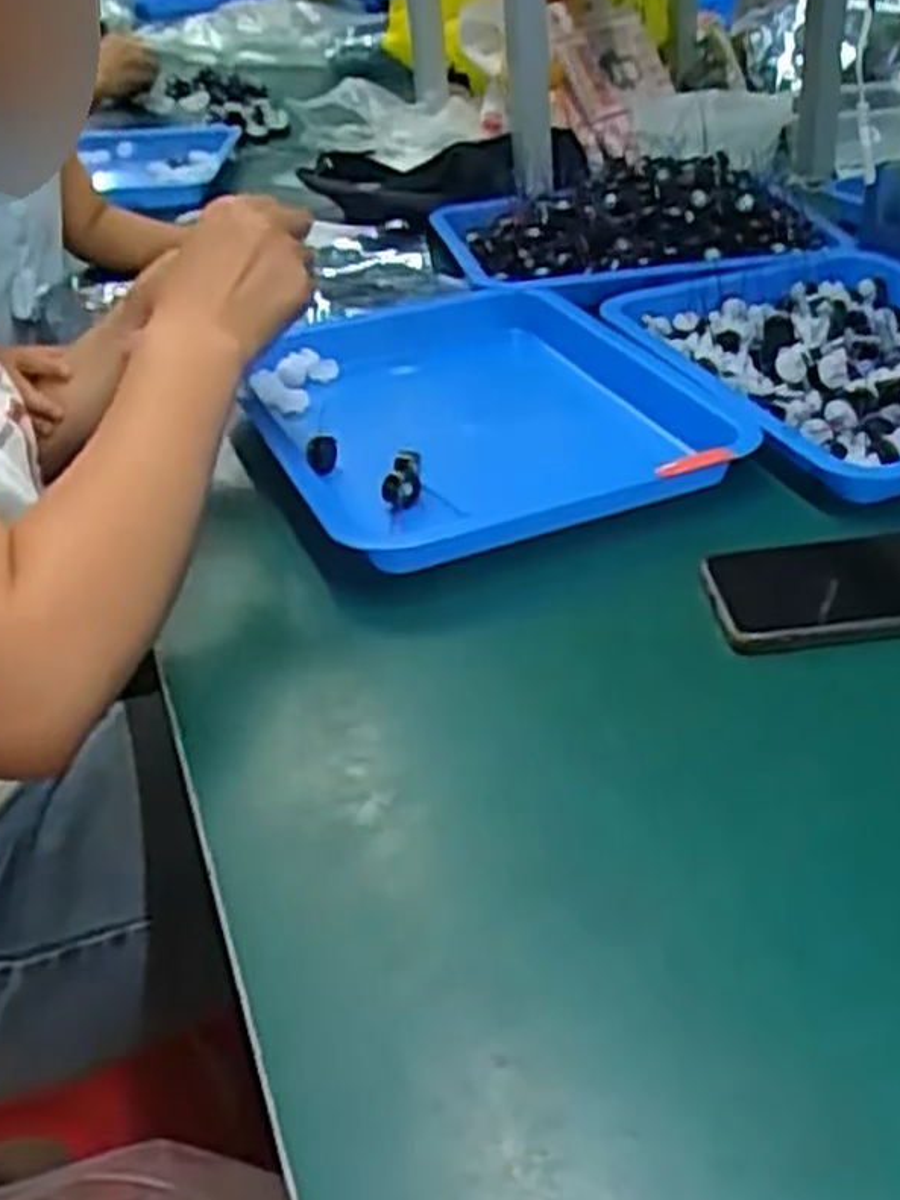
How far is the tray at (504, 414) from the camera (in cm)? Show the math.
Edges: (326, 536), (741, 417)
Actual span ≈ 28.4 cm
Span in the image = sqrt((741 - 326)^2 + (536 - 417)^2) = 432 px
Focal length ≈ 1170 px
Distance from the camera = focal length * actual span / span in the image = 1170 * 28.4 / 432 = 76.9 cm
